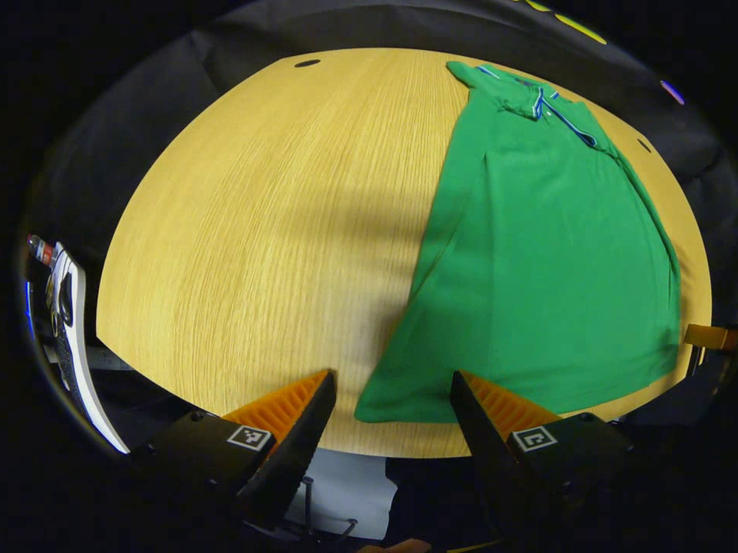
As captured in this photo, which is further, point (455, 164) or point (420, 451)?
point (455, 164)

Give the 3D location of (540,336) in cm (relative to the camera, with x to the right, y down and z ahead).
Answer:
(11.9, 4.8, 13.8)

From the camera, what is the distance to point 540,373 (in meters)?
0.129

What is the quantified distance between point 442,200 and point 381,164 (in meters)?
0.065

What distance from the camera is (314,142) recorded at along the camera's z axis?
0.207m

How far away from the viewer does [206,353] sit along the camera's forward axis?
0.517 feet

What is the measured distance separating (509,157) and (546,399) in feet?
0.808

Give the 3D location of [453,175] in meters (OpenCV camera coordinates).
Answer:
(0.069, -0.098, 0.182)

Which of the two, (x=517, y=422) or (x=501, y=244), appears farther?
(x=501, y=244)

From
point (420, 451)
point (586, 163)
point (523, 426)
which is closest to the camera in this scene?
point (523, 426)

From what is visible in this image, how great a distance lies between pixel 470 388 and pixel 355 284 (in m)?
0.102

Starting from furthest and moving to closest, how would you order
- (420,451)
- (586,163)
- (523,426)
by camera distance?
(586,163) > (420,451) > (523,426)

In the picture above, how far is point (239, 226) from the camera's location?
18.5 cm

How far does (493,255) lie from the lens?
6.18 inches

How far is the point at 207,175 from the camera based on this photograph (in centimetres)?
21.1

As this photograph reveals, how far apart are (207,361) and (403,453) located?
16.8 cm

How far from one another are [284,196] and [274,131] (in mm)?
123

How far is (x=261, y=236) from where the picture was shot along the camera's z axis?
0.589ft

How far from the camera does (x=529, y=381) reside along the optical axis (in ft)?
0.425

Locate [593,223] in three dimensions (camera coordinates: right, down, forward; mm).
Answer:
(210, -60, 155)

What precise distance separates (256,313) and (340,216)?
101 mm

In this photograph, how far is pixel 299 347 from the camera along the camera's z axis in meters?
0.154

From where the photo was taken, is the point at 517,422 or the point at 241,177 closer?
the point at 517,422
